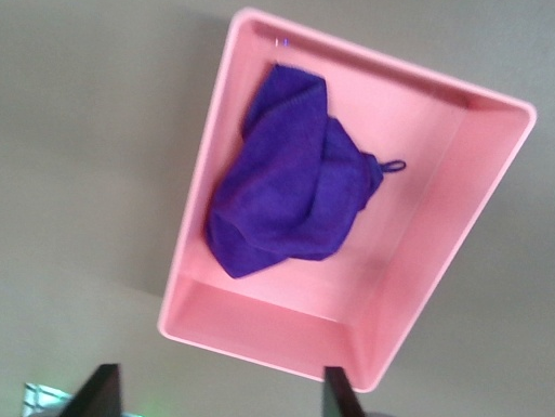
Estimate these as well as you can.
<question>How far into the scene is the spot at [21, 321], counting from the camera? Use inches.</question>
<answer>around 21.9 in</answer>
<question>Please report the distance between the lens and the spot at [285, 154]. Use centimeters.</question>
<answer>around 42.5 cm</answer>
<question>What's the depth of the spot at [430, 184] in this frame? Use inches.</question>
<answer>around 18.2 in</answer>
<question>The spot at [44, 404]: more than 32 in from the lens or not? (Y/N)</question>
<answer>N</answer>
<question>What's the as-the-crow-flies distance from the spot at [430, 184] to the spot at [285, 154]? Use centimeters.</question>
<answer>around 16.4 cm</answer>
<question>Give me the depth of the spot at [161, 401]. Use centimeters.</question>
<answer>around 60.9 cm</answer>
